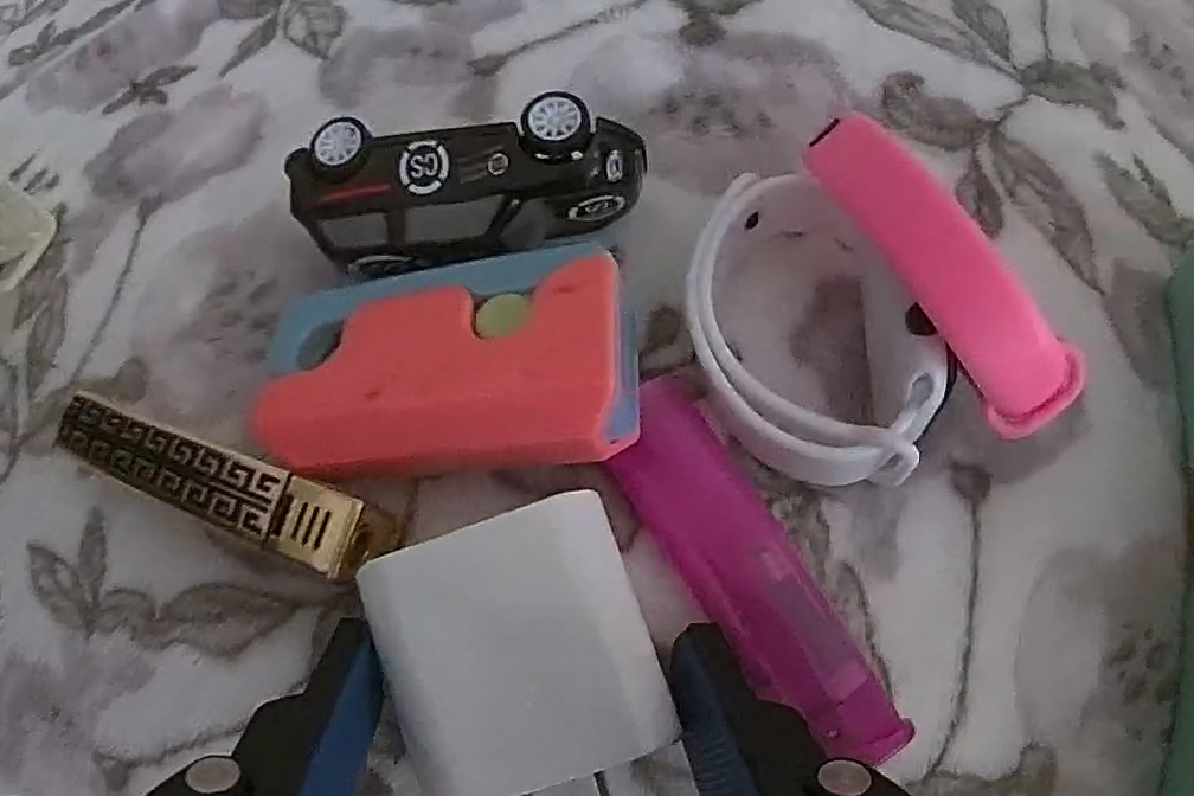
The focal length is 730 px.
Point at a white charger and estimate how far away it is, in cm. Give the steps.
Location: (522, 676)
Endpoints: (404, 735), (653, 650)
Span in the image = sqrt((653 - 404)^2 + (735 - 650)^2) = 263 px
Real span: about 3.8 cm
Distance from the camera = focal length * real span / span in the image = 730 * 3.8 / 263 = 10.5 cm
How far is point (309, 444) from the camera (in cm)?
12.8
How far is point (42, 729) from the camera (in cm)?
13.9
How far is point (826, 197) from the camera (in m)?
0.128
